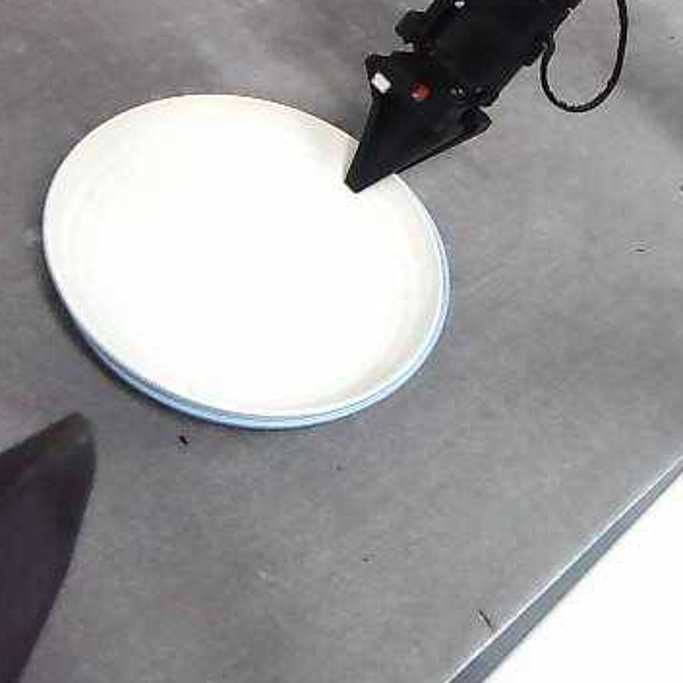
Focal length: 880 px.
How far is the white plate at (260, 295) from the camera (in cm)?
44.9
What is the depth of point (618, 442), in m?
0.48
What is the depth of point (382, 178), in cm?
52.3
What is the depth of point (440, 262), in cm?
49.8
